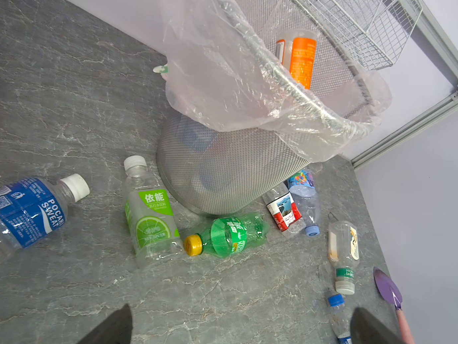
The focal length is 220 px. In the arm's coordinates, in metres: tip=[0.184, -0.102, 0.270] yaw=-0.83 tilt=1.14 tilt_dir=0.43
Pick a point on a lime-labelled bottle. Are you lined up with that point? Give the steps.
Lime-labelled bottle: at (152, 217)
Spot straight below the gripper: (117, 342)
Offset right in the image ≈ -0.003 m
Offset up in the image ≈ 0.136 m
Image right, in the arm's axes = (cos(yaw), sin(yaw)) = (cos(-0.83), sin(-0.83)) = (0.675, -0.738)
Image up, in the arm's axes = (-sin(yaw), cos(yaw)) = (0.738, 0.675)
Move = offset right × image right + offset up × image up = -0.003 × (0.675, -0.738) + 0.136 × (0.738, 0.675) = (0.098, 0.094) m
Goal = tip + move = (0.184, -0.102) + (0.098, 0.094) = (0.282, -0.008) m
Length of the move = √(0.098² + 0.094²) = 0.136 m
Lined up (within 0.02 m)? 0.136 ≥ 0.02, so no
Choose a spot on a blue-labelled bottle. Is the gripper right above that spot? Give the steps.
Blue-labelled bottle: at (22, 213)
Spot straight below the gripper: (117, 342)
Offset right in the image ≈ -0.130 m
Offset up in the image ≈ 0.102 m
Image right, in the arm's axes = (cos(yaw), sin(yaw)) = (cos(-0.83), sin(-0.83)) = (0.675, -0.738)
Image up, in the arm's axes = (-sin(yaw), cos(yaw)) = (0.738, 0.675)
Move = offset right × image right + offset up × image up = -0.130 × (0.675, -0.738) + 0.102 × (0.738, 0.675) = (-0.012, 0.165) m
Goal = tip + move = (0.184, -0.102) + (-0.012, 0.165) = (0.172, 0.063) m
Length of the move = √((-0.012)² + 0.165²) = 0.165 m
Lined up (within 0.02 m)? 0.165 ≥ 0.02, so no
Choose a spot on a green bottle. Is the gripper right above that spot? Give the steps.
Green bottle: at (229, 236)
Spot straight below the gripper: (117, 342)
Offset right in the image ≈ 0.121 m
Offset up in the image ≈ 0.138 m
Image right, in the arm's axes = (cos(yaw), sin(yaw)) = (cos(-0.83), sin(-0.83)) = (0.675, -0.738)
Image up, in the arm's axes = (-sin(yaw), cos(yaw)) = (0.738, 0.675)
Move = offset right × image right + offset up × image up = 0.121 × (0.675, -0.738) + 0.138 × (0.738, 0.675) = (0.184, 0.004) m
Goal = tip + move = (0.184, -0.102) + (0.184, 0.004) = (0.368, -0.098) m
Length of the move = √(0.184² + 0.004²) = 0.184 m
Lined up (within 0.02 m)? 0.184 ≥ 0.02, so no
